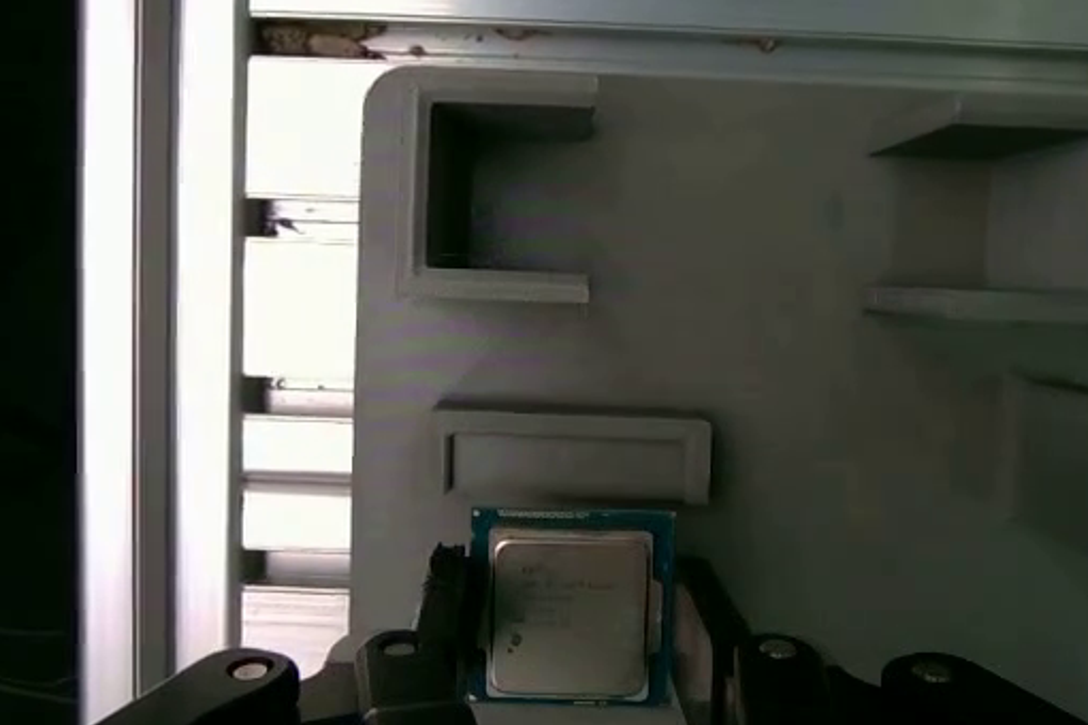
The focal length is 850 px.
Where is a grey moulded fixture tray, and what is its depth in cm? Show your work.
Position in the image: (504, 457)
Opposite edges: (434, 452), (709, 465)
Size in pixels = sqrt((709 - 434)**2 + (465 - 452)**2) = 275 px
Real size ~ 5.6 cm
Depth = focal length * real size / size in pixels = 850 * 5.6 / 275 = 17.3 cm
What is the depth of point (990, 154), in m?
0.17
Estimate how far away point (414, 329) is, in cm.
18.3
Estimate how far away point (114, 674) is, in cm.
19.4
